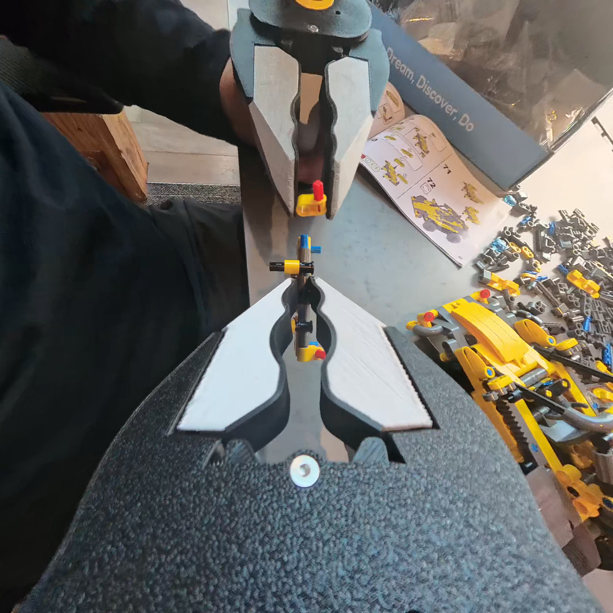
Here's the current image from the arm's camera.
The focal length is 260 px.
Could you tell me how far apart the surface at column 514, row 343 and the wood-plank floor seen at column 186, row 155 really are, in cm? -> 129.8 centimetres
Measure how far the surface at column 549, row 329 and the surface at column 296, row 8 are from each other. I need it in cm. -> 33.1 centimetres
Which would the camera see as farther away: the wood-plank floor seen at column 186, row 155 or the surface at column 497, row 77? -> the wood-plank floor seen at column 186, row 155
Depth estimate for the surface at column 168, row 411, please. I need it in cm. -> 6.7 centimetres
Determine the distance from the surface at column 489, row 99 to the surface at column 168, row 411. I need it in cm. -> 41.5 centimetres
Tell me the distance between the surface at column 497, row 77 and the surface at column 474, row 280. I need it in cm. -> 24.6 centimetres
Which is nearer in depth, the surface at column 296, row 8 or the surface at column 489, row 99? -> the surface at column 296, row 8
